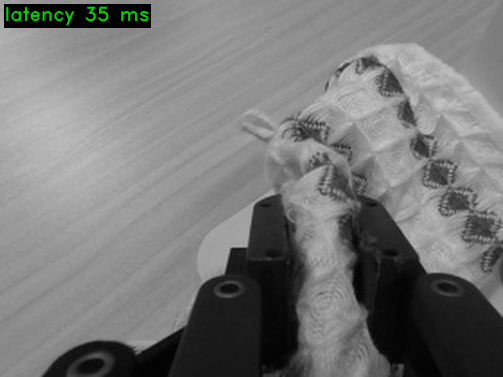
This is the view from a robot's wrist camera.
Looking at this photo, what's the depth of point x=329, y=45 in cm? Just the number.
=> 22.8
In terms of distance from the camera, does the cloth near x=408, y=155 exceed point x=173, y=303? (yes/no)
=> no
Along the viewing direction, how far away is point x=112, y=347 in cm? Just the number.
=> 6.0
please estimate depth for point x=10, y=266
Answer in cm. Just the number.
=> 16.5
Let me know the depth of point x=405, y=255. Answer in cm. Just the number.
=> 7.2
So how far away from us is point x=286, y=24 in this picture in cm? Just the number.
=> 24.5
